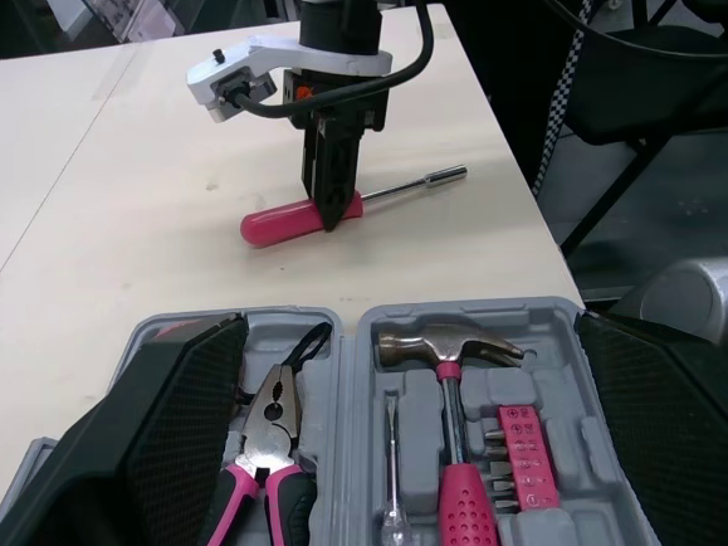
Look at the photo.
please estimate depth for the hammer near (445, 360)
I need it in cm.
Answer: 24.5 cm
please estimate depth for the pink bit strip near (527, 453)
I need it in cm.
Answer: 20.8 cm
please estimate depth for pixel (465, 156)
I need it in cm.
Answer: 38.4 cm
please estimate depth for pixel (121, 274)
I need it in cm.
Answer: 34.2 cm
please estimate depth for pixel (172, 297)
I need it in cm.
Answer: 32.0 cm
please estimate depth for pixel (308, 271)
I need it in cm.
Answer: 31.9 cm
